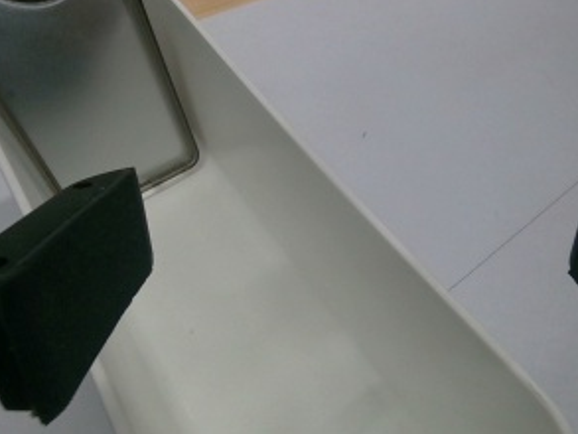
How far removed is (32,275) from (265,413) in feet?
0.51

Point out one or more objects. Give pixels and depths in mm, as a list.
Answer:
- table sheet [507,111]: 315 mm

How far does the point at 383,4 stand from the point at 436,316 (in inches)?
13.80

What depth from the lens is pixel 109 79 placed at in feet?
0.77

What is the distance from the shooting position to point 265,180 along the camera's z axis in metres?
0.21

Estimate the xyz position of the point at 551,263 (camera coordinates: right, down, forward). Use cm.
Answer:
(15.7, 2.8, 24.0)

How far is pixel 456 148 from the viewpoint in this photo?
29.2 centimetres

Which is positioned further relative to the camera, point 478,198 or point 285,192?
point 478,198

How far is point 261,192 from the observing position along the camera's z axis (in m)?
0.22

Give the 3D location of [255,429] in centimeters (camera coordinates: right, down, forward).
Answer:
(-1.4, 9.4, 19.0)

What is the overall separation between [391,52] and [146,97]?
0.21 m

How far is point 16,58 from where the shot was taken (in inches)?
8.13

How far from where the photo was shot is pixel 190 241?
0.801 feet

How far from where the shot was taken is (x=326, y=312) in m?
0.22

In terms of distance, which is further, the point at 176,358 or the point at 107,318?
the point at 176,358

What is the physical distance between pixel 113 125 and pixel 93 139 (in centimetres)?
1.3

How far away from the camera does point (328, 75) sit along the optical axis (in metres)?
0.33

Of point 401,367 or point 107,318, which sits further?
point 401,367
